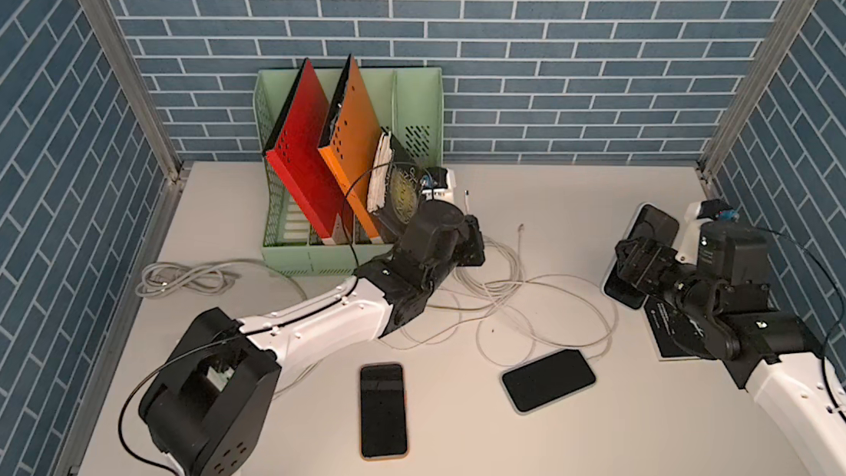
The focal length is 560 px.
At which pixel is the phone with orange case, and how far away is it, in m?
(381, 386), 0.891 m
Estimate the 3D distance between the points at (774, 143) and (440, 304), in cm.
69.5
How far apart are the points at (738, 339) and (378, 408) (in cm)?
53.4
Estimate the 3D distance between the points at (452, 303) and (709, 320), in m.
0.495
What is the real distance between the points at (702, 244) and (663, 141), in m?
0.676
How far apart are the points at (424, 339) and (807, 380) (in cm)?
57.0
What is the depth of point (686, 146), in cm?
124.6
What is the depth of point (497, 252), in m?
1.082
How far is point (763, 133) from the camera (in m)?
1.095
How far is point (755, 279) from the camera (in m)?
0.595
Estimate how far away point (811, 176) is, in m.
0.958
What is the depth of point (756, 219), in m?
1.119
